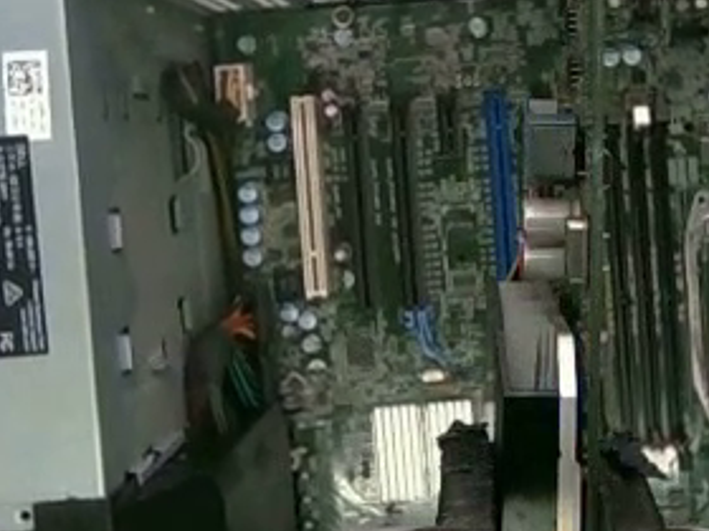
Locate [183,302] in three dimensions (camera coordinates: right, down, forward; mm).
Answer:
(-64, 13, 395)

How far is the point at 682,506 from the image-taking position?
434mm

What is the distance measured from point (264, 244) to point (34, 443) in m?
0.153

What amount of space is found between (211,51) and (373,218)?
0.100 metres

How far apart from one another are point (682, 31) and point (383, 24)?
129 millimetres

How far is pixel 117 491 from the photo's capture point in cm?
31.8

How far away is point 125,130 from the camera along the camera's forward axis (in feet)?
1.113

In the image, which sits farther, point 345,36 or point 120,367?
point 345,36

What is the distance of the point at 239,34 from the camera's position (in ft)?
1.422

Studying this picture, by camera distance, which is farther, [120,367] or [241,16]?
[241,16]

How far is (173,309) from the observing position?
15.03 inches

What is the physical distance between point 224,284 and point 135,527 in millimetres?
142

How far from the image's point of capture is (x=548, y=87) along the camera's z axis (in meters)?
0.421

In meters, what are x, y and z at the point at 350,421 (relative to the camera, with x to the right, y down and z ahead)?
(0.000, 0.067, 0.448)

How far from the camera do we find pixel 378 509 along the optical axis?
0.452 meters

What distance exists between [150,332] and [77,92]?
9.1 cm

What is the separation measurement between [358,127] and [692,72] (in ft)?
0.482

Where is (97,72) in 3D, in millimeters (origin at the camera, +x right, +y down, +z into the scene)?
(-79, -61, 318)

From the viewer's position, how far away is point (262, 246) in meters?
0.441

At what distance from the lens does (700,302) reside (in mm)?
423
